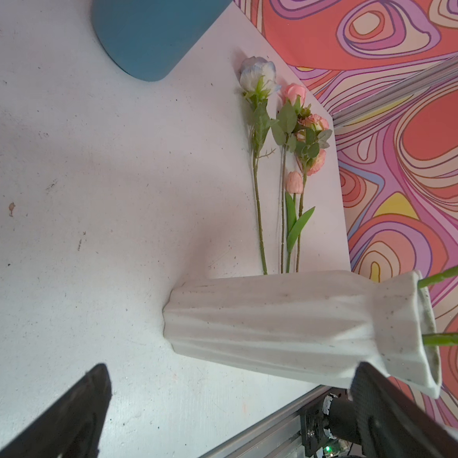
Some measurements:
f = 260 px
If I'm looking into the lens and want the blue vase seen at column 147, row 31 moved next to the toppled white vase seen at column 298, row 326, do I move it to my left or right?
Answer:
left
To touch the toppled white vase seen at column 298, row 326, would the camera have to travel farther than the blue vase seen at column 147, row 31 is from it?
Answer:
no
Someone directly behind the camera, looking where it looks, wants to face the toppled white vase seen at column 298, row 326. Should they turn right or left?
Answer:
right
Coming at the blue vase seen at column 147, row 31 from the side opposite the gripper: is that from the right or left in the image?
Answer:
left
